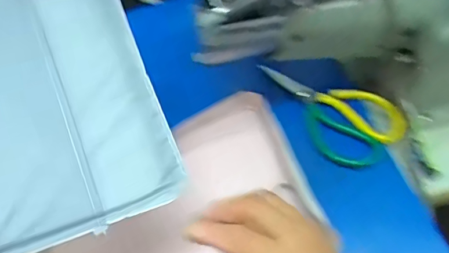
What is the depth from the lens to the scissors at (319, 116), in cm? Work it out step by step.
Edges: (257, 65), (404, 134)
Actual size across the view ≈ 20.4 cm
Apparent size = sqrt((404 - 257)^2 + (134 - 65)^2) = 162 px
Focal length ≈ 430 px
Distance = focal length * actual size / apparent size = 430 * 20.4 / 162 = 54.1 cm
